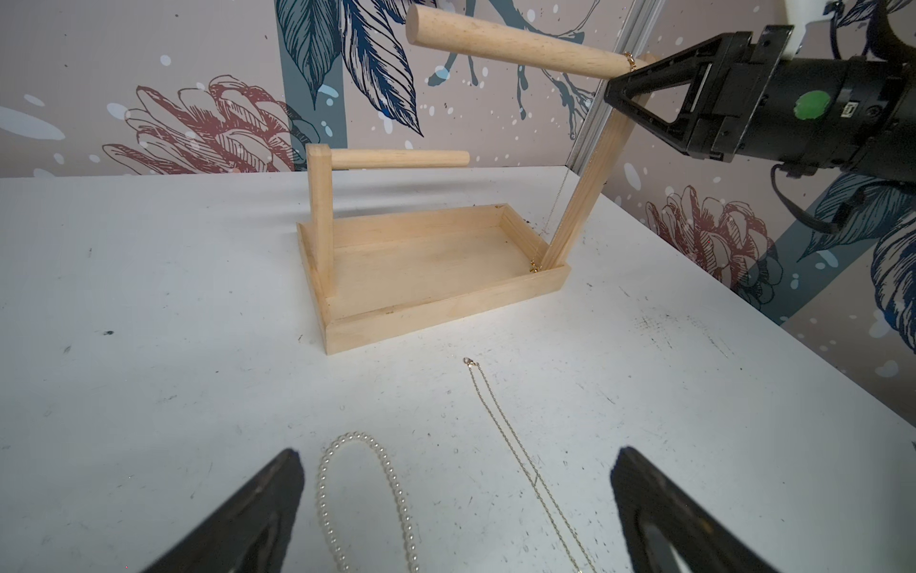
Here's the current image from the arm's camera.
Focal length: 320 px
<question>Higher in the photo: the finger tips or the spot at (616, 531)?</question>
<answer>The finger tips</answer>
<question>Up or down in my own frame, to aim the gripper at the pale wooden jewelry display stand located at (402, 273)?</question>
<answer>Down</answer>
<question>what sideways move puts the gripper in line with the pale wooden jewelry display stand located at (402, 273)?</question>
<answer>6.5 centimeters left</answer>
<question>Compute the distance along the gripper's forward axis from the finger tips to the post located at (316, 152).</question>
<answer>19.6 centimeters</answer>
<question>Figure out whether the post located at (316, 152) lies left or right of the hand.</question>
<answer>Left</answer>
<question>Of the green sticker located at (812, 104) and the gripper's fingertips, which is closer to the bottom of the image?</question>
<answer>The gripper's fingertips</answer>
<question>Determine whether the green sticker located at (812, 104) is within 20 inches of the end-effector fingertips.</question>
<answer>Yes</answer>
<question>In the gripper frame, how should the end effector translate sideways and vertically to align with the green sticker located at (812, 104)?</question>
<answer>21.4 centimeters right, 8.9 centimeters up</answer>
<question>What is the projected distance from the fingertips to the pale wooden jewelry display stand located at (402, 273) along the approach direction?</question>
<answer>29.0 centimeters</answer>
